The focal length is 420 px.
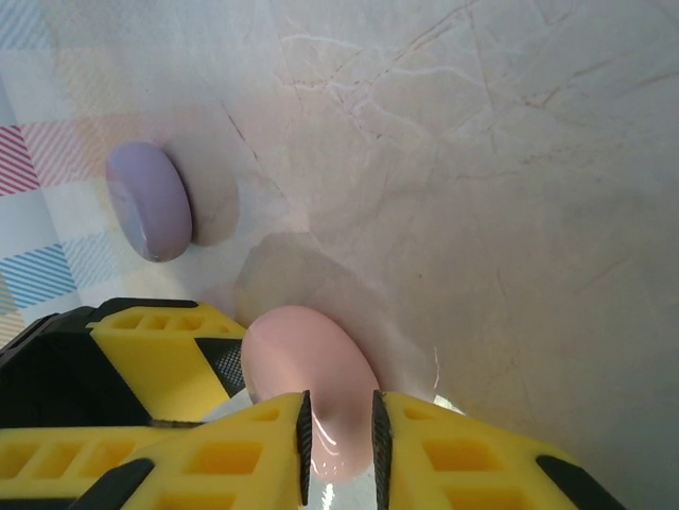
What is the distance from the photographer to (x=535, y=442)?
6.6 cm

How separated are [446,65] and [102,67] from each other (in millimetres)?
187

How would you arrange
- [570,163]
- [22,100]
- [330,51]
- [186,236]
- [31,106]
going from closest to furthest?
[570,163]
[330,51]
[186,236]
[31,106]
[22,100]

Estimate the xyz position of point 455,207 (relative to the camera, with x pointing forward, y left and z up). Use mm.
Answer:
(73, -21, 9)

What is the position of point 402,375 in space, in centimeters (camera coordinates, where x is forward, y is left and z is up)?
(10.0, -1.6, -2.9)

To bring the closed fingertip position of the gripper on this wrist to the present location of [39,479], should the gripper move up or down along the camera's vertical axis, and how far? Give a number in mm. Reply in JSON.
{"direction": "down", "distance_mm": 18}

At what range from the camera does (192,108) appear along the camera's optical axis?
0.448 feet

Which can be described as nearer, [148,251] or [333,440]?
[333,440]

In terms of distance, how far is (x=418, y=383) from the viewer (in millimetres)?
97

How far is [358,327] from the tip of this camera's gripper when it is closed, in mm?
23

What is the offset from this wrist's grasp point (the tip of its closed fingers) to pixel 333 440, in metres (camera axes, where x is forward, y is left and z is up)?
(0.005, 0.002, -0.008)

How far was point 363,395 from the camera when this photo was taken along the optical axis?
0.099 m

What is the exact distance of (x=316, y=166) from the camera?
9.8 cm

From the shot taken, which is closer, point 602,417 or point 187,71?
point 602,417

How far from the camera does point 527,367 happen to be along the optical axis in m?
0.073

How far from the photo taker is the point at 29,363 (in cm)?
14.0

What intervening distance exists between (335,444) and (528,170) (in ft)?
0.240

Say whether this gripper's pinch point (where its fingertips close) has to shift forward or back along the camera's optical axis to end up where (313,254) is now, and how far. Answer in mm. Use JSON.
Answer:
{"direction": "forward", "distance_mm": 19}

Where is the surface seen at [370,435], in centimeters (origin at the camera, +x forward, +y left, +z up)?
(10.1, -0.9, -4.3)

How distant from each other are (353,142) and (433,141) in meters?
0.020

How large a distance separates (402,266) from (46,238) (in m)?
0.682

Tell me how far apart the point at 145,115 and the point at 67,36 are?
0.098 meters

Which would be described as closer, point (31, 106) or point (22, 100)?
point (31, 106)

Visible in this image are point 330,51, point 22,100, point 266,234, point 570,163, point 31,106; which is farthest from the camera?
point 22,100

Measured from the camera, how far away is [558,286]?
0.064 m

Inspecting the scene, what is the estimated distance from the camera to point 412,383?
9.9cm

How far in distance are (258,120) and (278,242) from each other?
1.37 inches
